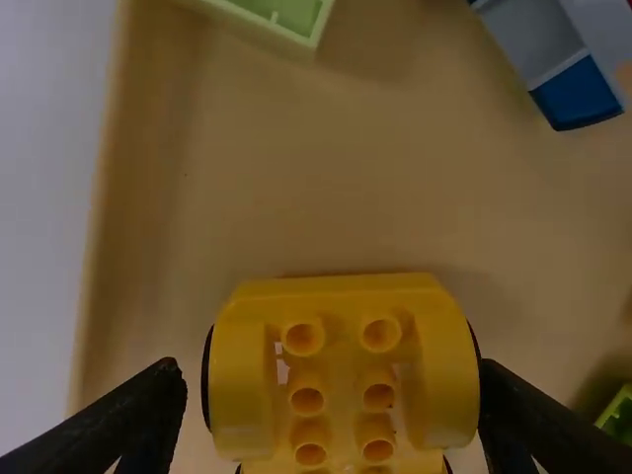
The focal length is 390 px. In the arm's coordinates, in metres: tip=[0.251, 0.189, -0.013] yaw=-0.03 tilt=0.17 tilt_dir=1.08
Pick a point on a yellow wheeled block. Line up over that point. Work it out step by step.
Yellow wheeled block: pixel (341, 369)
Spot straight below the gripper: (326, 380)
Offset right in the picture ≈ 0.003 m
Offset up in the picture ≈ 0.007 m
Picture right, in the arm's axes = (cos(yaw), sin(yaw)) = (cos(-0.03), sin(-0.03)) = (1.000, -0.030)
Picture up, in the arm's axes = (-sin(yaw), cos(yaw)) = (0.030, 1.000)
Move = offset right × picture right + offset up × picture up = 0.003 × (1.000, -0.030) + 0.007 × (0.030, 1.000) = (0.003, 0.007) m
Goal = tip + move = (0.251, 0.189) + (0.003, 0.007) = (0.254, 0.196) m
Length of the move = √(0.003² + 0.007²) = 0.008 m
Lined up before moving (within 0.02 m)? 0.008 < 0.02, so yes
